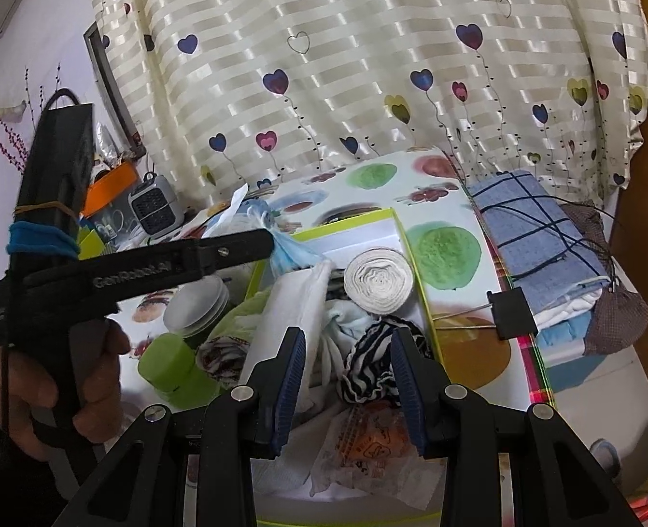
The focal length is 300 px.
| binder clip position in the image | (x=514, y=307) |
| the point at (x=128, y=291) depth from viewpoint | 3.9in. |
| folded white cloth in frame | Y. |
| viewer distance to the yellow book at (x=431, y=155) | No yellow book visible. |
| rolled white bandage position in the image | (x=380, y=282) |
